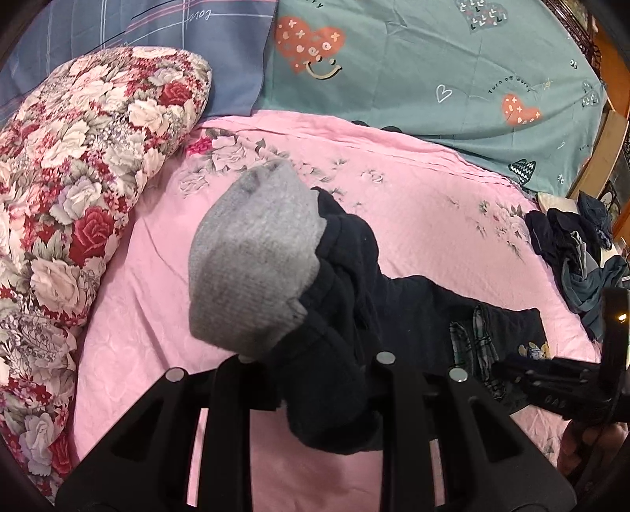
checking depth order, pixel 486,110 or pixel 383,220 nearer the camera? Answer in a sentence.
Of pixel 486,110 and pixel 383,220, the lower depth value goes to pixel 383,220.
